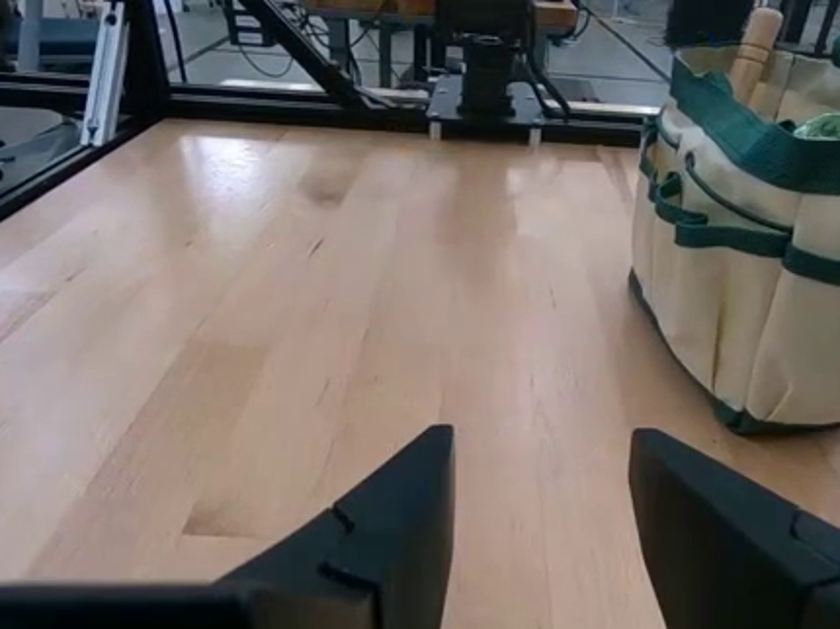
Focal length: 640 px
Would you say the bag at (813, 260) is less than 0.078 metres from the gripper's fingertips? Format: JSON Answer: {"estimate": false}
